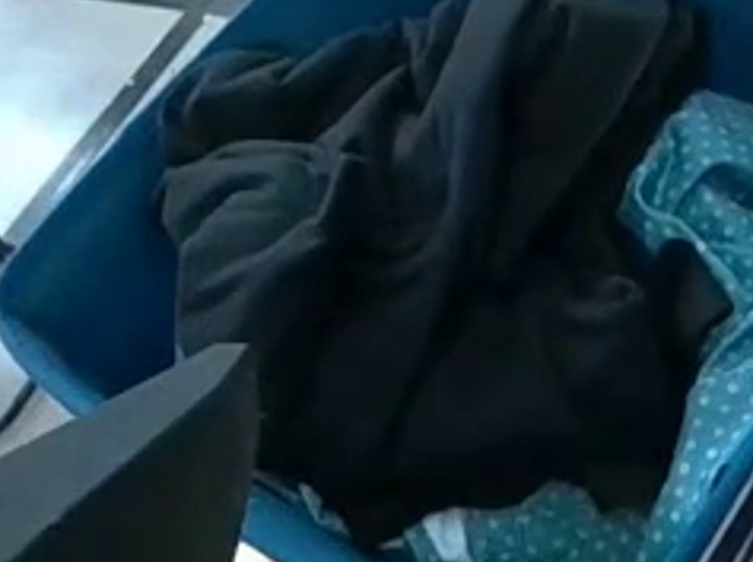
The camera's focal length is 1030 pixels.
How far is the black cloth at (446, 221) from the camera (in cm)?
42.5
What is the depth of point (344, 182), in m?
0.353
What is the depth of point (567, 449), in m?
0.357
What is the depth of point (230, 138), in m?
0.418
